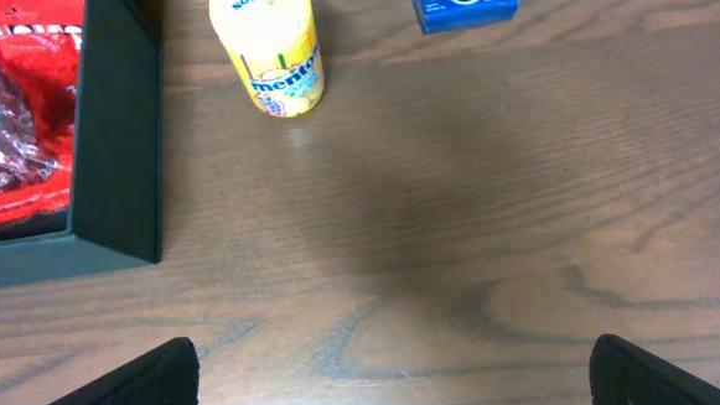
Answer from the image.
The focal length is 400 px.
To slide the yellow bottle @ column 265, row 32 horizontally in the image until it touches the blue Eclipse pack, which way does the yellow bottle @ column 265, row 32 move, right or left?
right
From the camera's view, which side of the yellow bottle @ column 265, row 32 should you push, left or right, to slide it toward the blue Eclipse pack?
left
